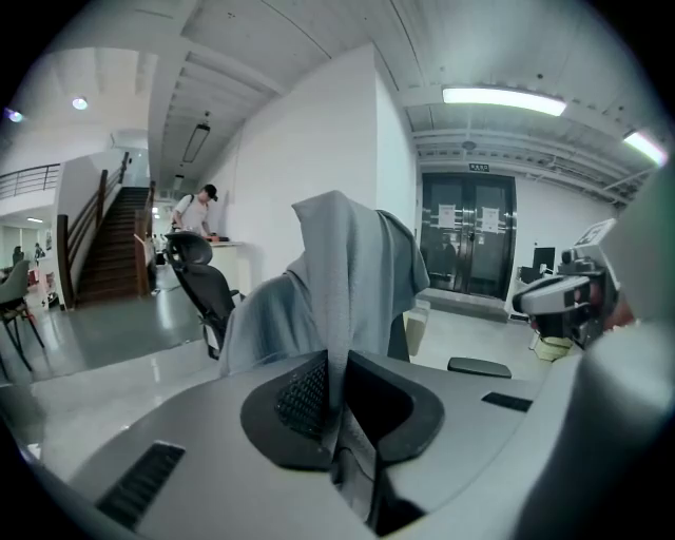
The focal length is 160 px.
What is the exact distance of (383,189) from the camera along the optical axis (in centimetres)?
89.9

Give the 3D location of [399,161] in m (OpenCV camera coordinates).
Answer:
(0.551, -0.957, 1.169)

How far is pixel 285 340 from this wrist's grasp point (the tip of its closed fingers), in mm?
76

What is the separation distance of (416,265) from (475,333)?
248.3 centimetres

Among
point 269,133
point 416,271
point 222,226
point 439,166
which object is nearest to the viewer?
point 416,271

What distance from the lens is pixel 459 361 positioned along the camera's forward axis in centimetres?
46.6

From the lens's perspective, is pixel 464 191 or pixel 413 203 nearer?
pixel 413 203

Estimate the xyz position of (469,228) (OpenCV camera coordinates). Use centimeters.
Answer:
(255.0, -83.2, 245.3)

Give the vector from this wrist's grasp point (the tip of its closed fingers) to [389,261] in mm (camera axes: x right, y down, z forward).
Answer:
(90, -73, 171)

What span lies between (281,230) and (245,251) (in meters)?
0.742

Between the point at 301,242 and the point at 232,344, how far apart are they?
3.672ft

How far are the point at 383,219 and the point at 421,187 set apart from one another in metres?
3.309

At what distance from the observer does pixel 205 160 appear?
2467 mm

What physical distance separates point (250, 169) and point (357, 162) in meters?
1.443

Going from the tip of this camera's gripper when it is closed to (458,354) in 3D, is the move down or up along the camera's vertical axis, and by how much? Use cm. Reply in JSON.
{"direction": "down", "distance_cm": 90.2}

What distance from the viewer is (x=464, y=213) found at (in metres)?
2.475

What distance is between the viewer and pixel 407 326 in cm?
143.9

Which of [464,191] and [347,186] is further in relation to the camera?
[464,191]

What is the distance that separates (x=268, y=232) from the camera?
1.435 meters

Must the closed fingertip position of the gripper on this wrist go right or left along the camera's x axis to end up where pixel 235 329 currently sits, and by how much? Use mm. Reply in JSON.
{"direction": "left", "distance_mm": 107}

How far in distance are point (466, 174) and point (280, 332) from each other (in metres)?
3.919

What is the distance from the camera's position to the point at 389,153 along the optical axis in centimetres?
95.9

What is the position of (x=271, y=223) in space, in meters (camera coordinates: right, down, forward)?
(-0.595, -0.456, 1.390)

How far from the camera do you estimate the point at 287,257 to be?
1307 millimetres

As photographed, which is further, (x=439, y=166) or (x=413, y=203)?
(x=439, y=166)

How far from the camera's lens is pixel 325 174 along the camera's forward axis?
100.0 cm

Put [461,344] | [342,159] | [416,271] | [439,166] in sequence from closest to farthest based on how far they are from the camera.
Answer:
[416,271]
[342,159]
[461,344]
[439,166]
